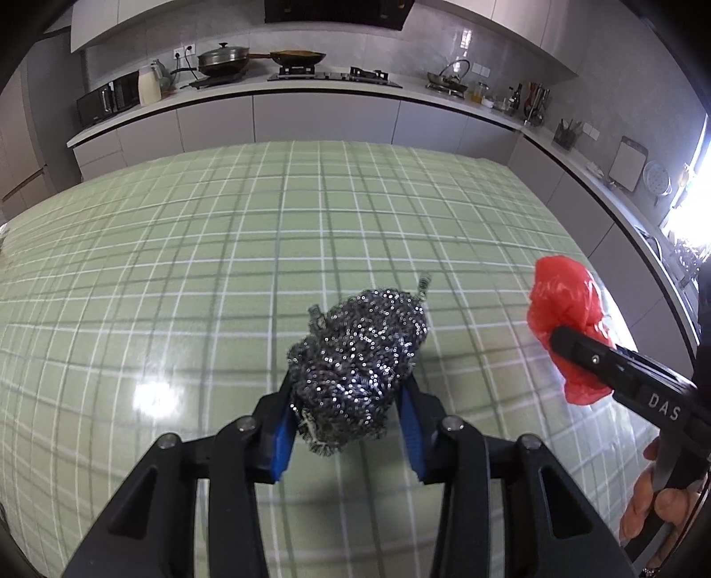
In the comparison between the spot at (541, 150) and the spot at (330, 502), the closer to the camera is the spot at (330, 502).
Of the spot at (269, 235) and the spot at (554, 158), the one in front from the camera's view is the spot at (269, 235).
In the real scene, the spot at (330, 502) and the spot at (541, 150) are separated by 1.886 m, point to point.
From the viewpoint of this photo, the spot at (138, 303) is 0.173 m away.
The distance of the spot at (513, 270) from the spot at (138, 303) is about 0.352 m.
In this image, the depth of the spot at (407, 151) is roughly 0.376 m.
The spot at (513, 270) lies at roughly 0.243 m from the camera.
